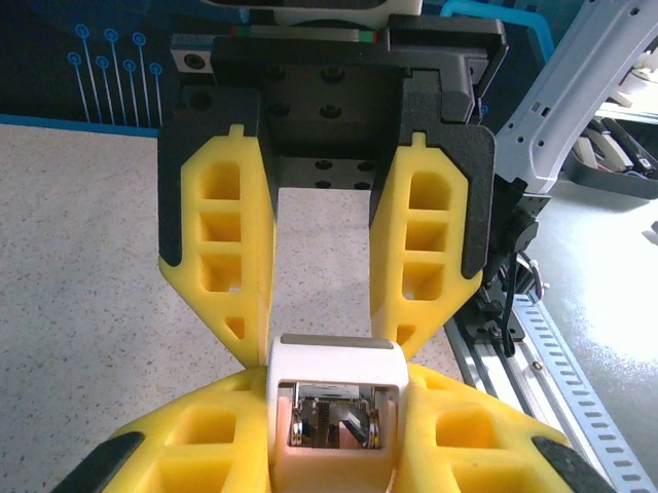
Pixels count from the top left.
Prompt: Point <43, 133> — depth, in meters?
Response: 0.577 m, roughly.

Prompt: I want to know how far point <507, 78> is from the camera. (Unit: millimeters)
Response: Around 596 mm.

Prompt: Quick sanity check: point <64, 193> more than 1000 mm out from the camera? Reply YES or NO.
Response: NO

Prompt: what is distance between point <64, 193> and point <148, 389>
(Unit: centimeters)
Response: Estimated: 30.1 cm.

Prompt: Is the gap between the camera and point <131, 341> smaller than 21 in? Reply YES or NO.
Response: YES

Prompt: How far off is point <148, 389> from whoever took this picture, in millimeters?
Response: 327 mm, roughly.

